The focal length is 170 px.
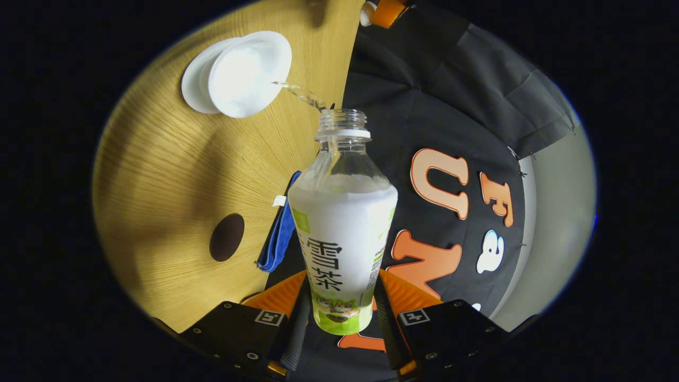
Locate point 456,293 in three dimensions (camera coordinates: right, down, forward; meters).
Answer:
(0.451, 0.434, 0.437)

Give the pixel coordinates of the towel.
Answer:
[278,231]

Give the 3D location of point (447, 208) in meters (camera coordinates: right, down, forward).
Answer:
(0.379, 0.052, 0.517)

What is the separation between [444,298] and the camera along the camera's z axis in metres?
0.44

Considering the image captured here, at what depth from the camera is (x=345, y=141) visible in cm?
7.8

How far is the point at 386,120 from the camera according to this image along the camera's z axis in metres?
0.62

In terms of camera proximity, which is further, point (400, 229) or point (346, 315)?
point (400, 229)

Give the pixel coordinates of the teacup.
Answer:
(249, 71)

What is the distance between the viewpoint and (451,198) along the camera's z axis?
0.53 m

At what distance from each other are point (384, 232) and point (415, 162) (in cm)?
56.6

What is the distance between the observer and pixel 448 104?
0.57 m

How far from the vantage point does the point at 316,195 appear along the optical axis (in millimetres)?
68

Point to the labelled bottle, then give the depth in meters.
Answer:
(342, 233), 0.069 meters

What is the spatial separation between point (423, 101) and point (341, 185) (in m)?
0.79

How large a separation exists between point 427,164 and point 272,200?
529mm

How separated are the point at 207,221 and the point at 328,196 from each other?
6.61 inches

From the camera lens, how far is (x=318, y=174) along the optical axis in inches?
3.00

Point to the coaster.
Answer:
(227, 237)

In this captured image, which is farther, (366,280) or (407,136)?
(407,136)

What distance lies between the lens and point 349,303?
95mm

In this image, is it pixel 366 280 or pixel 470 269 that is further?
pixel 470 269
